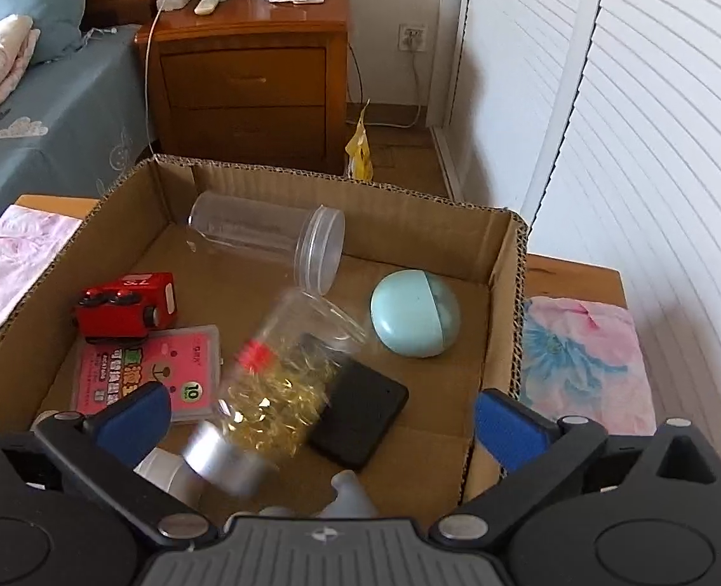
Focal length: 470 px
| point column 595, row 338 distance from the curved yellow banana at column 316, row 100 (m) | No curved yellow banana in view |
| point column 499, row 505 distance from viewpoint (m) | 0.06 |
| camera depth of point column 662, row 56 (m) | 0.35 |
